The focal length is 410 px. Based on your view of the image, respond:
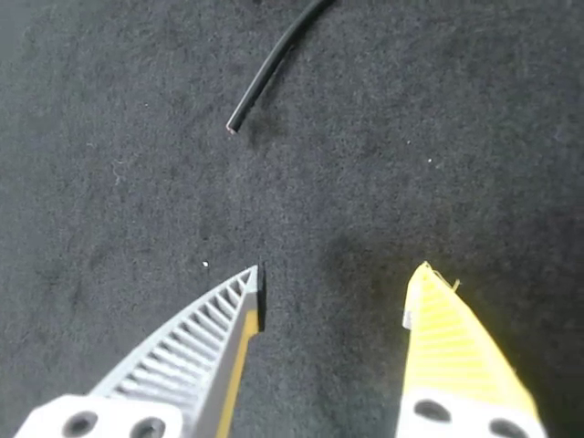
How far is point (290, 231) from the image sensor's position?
154 mm

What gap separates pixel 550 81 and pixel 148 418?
5.49 inches

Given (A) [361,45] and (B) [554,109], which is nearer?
(B) [554,109]

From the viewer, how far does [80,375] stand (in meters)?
0.19

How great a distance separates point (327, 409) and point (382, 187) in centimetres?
7.7

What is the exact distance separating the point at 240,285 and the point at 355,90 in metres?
0.08

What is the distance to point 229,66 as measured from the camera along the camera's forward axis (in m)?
0.17

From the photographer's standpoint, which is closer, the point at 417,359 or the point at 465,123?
the point at 417,359

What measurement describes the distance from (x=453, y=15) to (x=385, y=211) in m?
0.07

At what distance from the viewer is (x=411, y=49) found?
144 millimetres

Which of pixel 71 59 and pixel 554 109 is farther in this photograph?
pixel 71 59

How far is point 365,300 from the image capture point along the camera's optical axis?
140 mm

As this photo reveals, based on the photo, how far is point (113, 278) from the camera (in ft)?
0.61

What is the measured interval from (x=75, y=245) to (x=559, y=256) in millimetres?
195

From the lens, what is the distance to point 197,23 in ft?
0.61

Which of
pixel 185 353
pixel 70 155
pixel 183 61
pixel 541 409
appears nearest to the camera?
pixel 185 353

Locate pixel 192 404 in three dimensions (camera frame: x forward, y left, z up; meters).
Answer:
(0.078, 0.017, -0.036)

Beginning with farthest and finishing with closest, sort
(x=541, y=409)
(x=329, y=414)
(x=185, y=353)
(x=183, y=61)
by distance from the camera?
1. (x=183, y=61)
2. (x=329, y=414)
3. (x=541, y=409)
4. (x=185, y=353)

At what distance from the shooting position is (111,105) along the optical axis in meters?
0.20

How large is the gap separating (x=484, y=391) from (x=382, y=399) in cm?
5.9

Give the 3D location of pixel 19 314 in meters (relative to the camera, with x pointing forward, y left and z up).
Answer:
(0.208, 0.131, -0.050)

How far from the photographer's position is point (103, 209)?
194 millimetres

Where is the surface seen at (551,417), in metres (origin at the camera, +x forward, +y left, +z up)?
(0.115, -0.075, -0.057)
